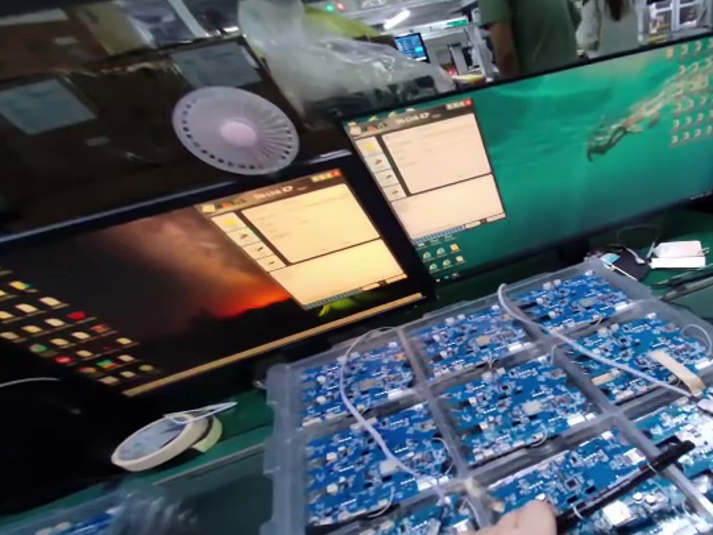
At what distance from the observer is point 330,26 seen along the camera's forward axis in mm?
1615

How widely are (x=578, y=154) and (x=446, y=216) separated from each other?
211mm

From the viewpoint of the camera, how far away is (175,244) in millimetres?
558

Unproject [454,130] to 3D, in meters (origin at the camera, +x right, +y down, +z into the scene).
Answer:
(0.109, -0.207, 0.497)

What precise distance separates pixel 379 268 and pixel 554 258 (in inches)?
12.30

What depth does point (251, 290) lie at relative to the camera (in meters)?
0.607

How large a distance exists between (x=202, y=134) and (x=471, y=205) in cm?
28.5

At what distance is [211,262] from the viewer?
58.3cm

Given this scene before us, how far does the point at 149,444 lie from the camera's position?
69.1cm

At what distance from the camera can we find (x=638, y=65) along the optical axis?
0.454 metres

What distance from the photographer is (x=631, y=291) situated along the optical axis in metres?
0.451

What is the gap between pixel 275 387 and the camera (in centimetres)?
55.3

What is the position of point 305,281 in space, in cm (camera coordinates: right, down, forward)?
(-5.9, 2.4, 60.9)

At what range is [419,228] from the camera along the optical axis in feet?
1.884

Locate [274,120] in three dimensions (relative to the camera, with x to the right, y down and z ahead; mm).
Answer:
(-65, -179, 474)

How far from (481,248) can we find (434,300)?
13.2 cm

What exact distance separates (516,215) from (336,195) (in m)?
0.236

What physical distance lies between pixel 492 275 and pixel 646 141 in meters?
0.354
